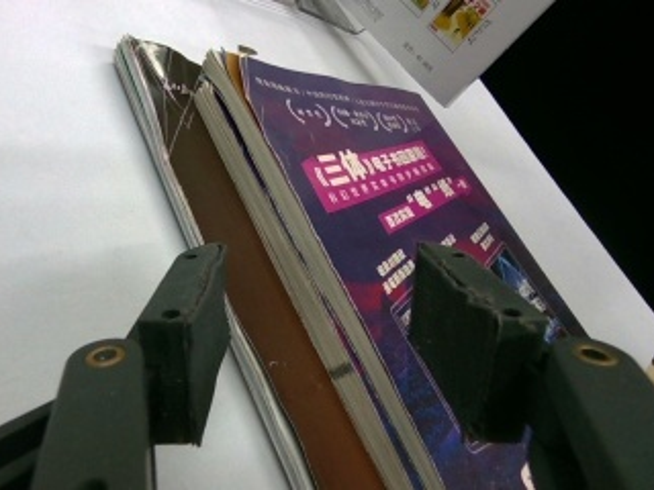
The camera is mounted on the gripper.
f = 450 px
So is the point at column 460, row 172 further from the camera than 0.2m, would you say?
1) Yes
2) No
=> 1
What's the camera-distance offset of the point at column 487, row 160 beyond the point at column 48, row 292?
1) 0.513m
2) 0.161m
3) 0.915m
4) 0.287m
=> 4
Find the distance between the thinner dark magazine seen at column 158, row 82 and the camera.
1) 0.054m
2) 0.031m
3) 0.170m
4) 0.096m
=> 3
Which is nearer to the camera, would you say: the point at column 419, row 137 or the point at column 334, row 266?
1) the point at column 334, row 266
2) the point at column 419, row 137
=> 1
